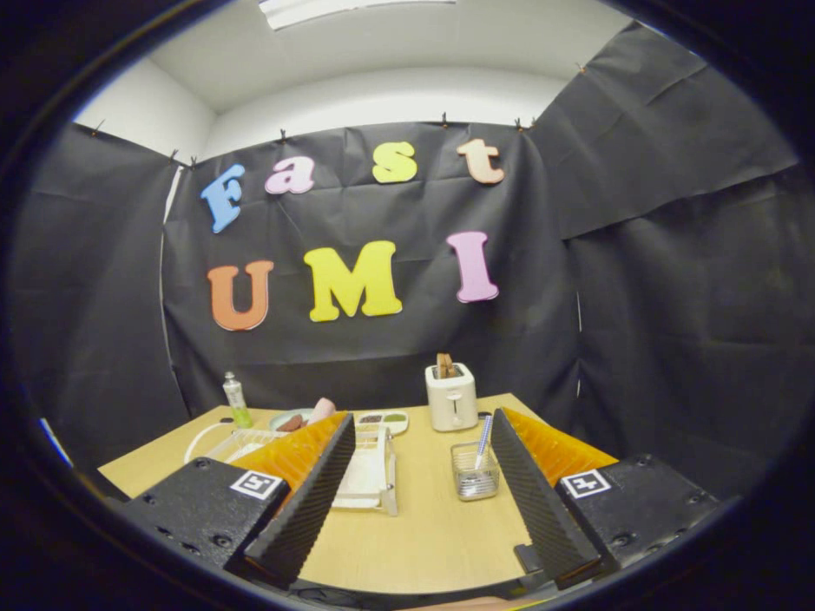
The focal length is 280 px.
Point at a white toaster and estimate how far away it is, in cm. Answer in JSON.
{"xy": [451, 397], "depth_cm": 66.0}
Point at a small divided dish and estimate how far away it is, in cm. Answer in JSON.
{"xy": [384, 419], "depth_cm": 74.6}
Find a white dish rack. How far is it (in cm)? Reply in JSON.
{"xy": [371, 472], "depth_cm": 45.9}
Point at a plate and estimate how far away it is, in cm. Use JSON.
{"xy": [279, 422], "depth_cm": 71.1}
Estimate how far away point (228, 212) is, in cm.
92.3
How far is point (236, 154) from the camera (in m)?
0.93
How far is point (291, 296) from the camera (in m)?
0.96
